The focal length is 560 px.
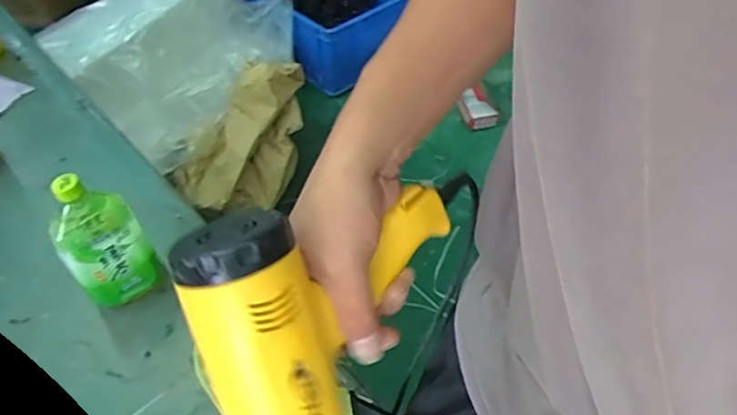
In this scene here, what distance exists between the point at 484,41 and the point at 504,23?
0.019 meters

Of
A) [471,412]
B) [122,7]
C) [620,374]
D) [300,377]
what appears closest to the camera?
[620,374]

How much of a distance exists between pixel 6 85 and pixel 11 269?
0.538 metres

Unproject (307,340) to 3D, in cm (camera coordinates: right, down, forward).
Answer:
(-3.5, 7.6, 32.2)

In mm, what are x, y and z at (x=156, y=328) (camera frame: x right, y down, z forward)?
(-284, 162, 754)

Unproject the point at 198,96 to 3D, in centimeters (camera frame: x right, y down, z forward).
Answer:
(-53.1, -34.6, 176.1)

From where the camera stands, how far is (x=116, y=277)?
726 millimetres

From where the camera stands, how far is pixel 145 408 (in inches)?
26.81

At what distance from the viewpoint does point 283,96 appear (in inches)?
65.66

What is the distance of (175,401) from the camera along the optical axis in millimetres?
688

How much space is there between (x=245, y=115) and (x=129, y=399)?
1.094m

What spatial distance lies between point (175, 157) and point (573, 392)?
1.613m

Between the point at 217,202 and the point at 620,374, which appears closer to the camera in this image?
the point at 620,374

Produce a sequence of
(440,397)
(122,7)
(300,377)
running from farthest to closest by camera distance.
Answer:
(122,7) > (440,397) > (300,377)

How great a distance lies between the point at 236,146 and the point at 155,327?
3.217ft

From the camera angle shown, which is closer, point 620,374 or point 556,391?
point 620,374

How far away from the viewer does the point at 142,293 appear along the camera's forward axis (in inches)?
30.51

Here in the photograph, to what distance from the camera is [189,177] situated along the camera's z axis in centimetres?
166.2

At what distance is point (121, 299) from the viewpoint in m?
0.760

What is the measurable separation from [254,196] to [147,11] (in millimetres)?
874

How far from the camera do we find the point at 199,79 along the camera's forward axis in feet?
5.907

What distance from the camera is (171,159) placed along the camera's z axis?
68.82 inches

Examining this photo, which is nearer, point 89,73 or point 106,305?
point 106,305
